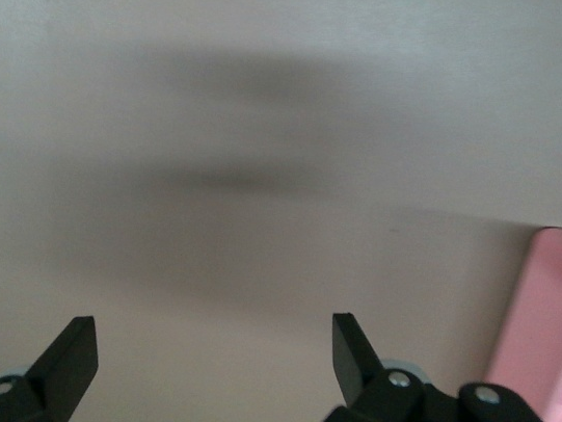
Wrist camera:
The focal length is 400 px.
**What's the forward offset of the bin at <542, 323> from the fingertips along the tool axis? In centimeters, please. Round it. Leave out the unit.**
14

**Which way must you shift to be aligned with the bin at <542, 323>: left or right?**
right

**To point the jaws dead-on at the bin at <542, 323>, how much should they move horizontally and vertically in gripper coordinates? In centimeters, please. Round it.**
25 to the right and 8 down

